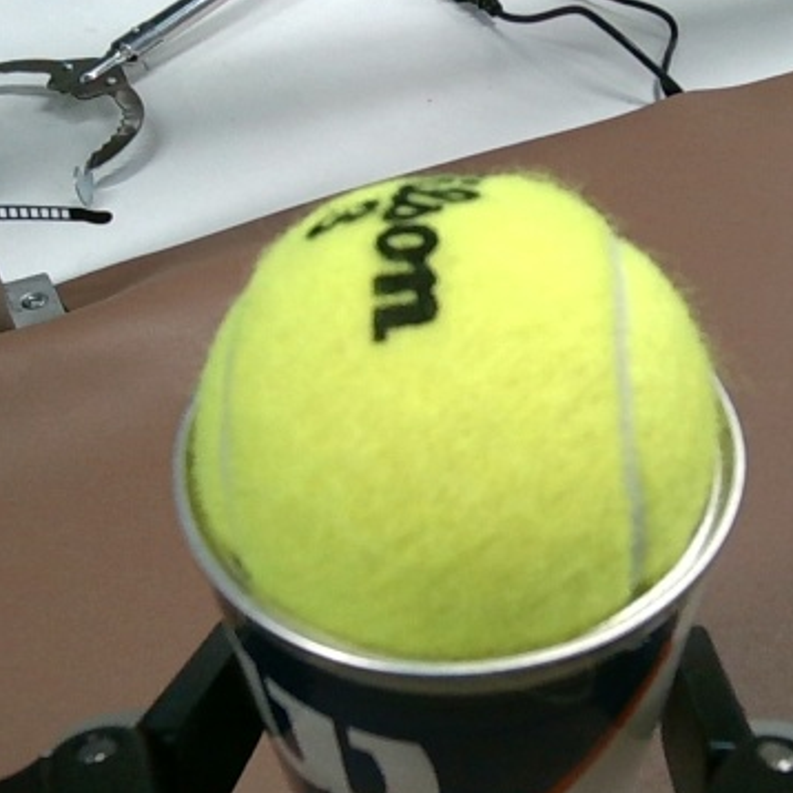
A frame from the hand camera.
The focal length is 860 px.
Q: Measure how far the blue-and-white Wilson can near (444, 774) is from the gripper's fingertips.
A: 2.4 in
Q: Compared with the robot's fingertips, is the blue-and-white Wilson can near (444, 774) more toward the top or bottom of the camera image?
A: bottom
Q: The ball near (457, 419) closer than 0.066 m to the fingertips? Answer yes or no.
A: no
